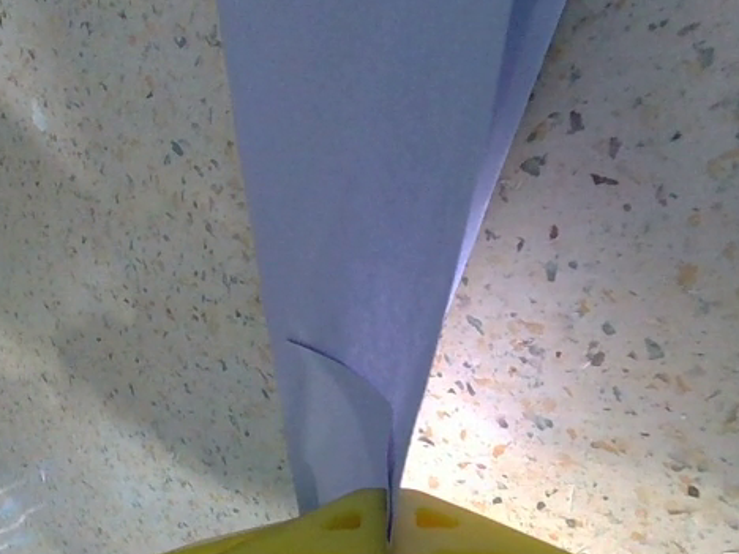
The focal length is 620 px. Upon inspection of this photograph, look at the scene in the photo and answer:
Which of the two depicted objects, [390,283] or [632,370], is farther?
[390,283]

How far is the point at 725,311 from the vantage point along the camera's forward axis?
9.1cm

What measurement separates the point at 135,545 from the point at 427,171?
0.223 metres

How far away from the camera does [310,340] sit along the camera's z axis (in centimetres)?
14.5

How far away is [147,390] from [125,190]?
70mm

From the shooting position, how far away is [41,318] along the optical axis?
0.811ft

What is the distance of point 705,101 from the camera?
8.5cm

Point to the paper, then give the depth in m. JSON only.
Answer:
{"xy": [363, 145], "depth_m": 0.120}

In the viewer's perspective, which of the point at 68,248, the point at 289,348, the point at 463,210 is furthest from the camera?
the point at 68,248

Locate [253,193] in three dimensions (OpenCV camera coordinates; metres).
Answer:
(-0.027, -0.019, 0.146)

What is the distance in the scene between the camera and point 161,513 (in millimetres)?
231

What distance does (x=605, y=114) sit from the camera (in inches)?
3.71

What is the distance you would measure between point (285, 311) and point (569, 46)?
86mm

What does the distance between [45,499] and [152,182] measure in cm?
22.3

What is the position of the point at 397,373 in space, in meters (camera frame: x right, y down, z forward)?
(0.006, 0.021, 0.131)

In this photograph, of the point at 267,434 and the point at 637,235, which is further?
the point at 267,434

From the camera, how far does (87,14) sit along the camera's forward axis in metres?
0.170

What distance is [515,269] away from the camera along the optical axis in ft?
0.364
